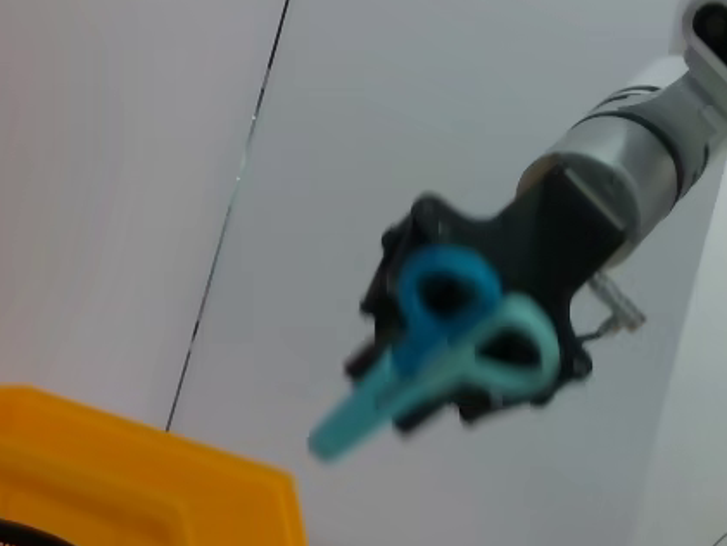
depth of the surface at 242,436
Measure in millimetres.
920 mm.
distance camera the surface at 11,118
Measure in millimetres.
639 mm.
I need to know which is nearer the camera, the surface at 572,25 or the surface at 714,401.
The surface at 572,25.
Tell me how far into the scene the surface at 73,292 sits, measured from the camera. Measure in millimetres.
746 mm.
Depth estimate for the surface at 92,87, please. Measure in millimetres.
706 mm.
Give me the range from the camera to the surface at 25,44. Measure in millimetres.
634 mm.
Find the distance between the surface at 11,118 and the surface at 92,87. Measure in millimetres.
81 mm.
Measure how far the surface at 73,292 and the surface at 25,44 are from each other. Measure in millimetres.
189 mm.
